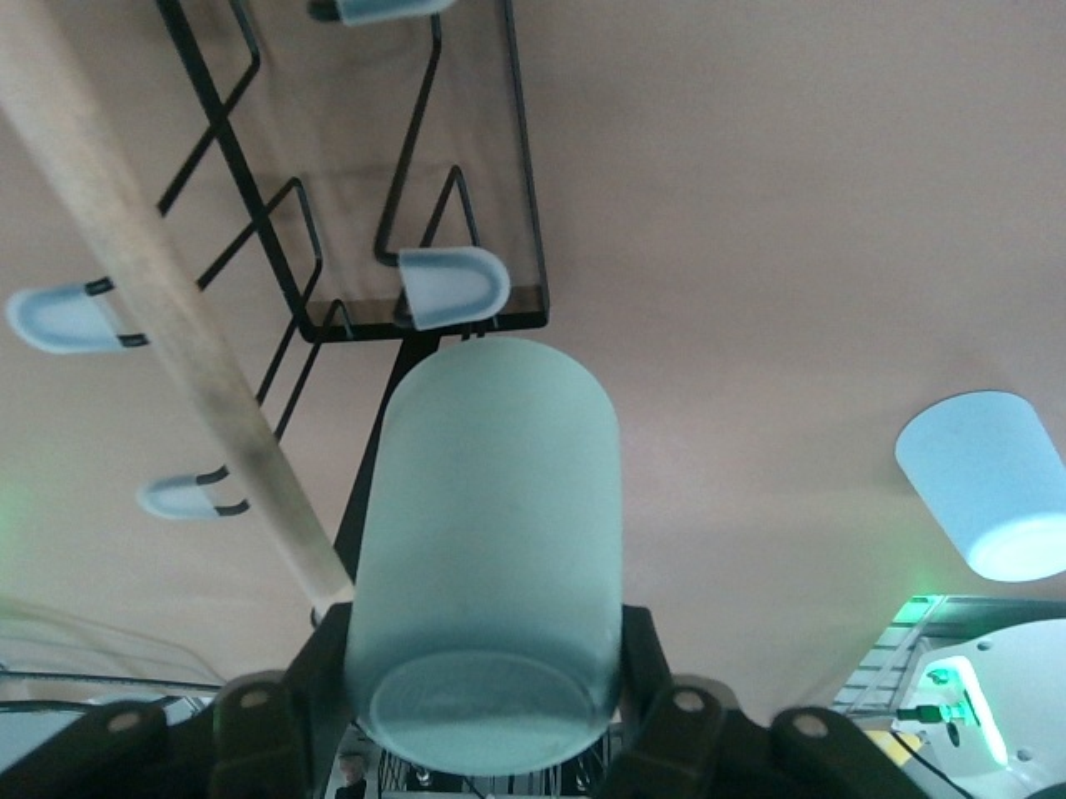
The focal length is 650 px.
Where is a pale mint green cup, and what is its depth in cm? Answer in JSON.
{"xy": [492, 568], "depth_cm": 12.3}
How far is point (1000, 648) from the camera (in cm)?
50.0
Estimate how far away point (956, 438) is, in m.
0.351
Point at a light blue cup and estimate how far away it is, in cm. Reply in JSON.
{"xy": [986, 483], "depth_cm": 32.8}
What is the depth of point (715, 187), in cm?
28.6
